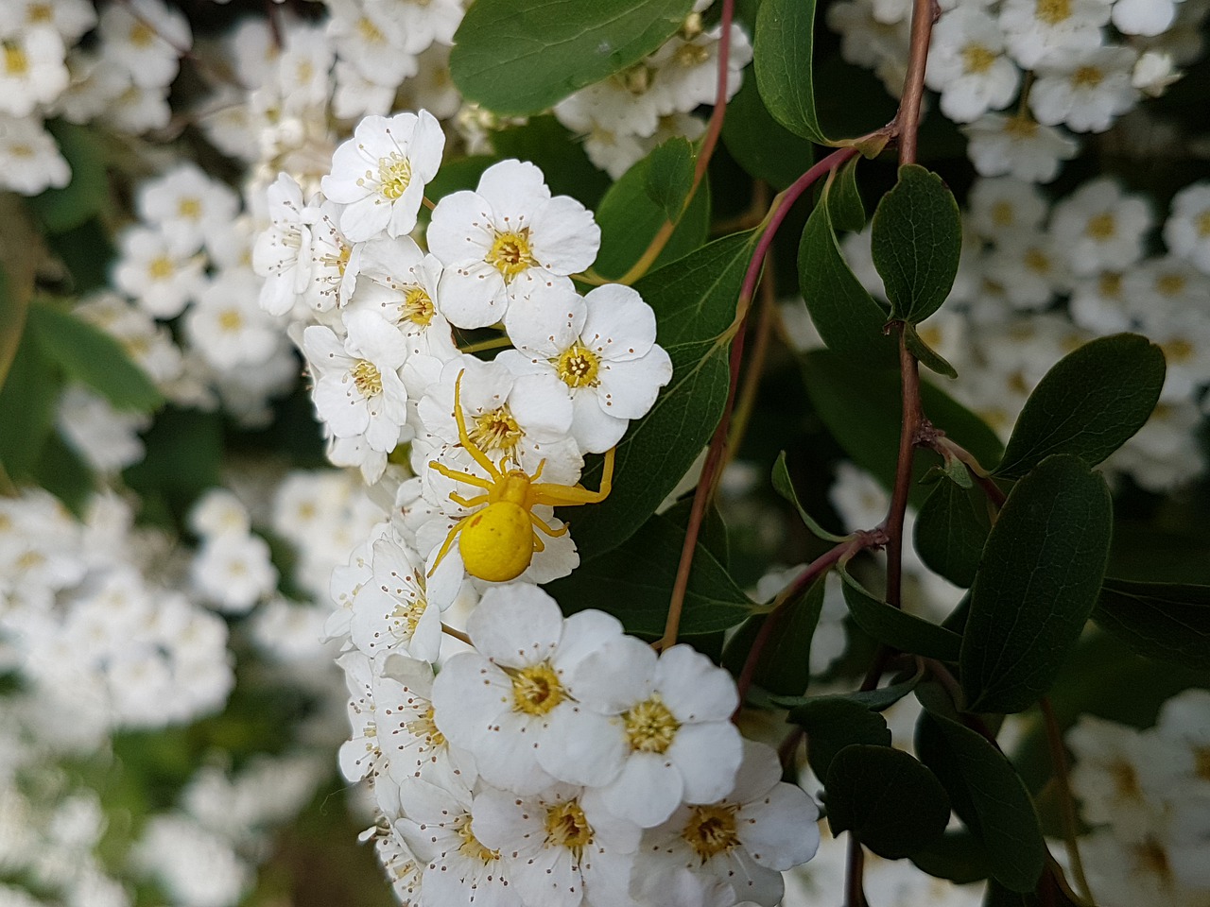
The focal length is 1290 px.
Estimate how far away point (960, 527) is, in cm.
7.5
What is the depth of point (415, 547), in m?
0.074
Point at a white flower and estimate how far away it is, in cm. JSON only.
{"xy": [527, 694], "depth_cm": 6.5}
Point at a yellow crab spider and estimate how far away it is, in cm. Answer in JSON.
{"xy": [506, 510], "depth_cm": 6.4}
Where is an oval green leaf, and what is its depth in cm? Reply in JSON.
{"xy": [1035, 584], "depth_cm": 6.6}
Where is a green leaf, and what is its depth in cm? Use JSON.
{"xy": [682, 401], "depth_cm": 7.2}
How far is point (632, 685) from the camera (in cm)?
6.2
